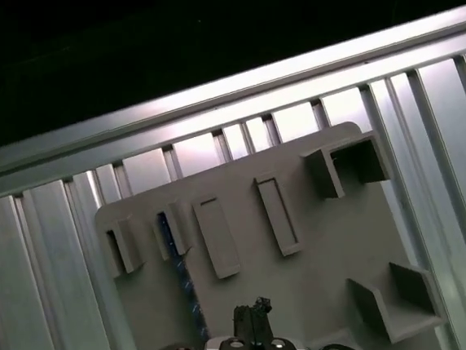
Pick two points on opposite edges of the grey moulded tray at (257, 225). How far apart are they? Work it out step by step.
Physical size ≈ 20.5 cm
Edges: (135, 336), (401, 244)
Apparent size = √((401 − 135)² + (336 − 244)²) = 281 px
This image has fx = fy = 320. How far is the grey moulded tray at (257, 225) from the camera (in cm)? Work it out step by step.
Depth = focal length × physical size / apparent size = 320 × 20.5 / 281 = 23.3 cm
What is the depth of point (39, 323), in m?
0.236
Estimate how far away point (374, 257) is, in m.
0.234
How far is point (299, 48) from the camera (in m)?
0.865
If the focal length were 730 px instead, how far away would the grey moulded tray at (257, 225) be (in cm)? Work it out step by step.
Depth = focal length × physical size / apparent size = 730 × 20.5 / 281 = 53.3 cm
